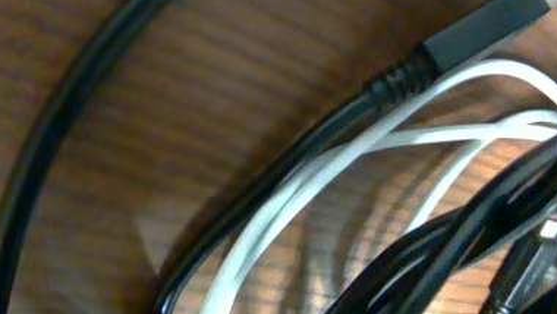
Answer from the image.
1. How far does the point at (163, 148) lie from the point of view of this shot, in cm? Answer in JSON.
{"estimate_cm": 7.8}
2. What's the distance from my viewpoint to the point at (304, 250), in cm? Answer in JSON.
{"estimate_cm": 10.1}
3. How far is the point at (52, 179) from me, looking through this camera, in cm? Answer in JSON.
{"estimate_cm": 7.2}
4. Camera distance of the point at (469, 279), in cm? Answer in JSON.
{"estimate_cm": 13.1}
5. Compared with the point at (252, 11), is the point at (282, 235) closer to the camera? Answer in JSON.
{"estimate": false}
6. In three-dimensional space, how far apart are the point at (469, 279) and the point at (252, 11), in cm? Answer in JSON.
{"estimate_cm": 9.7}
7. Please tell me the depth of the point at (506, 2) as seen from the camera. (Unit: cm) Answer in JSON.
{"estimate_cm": 9.1}
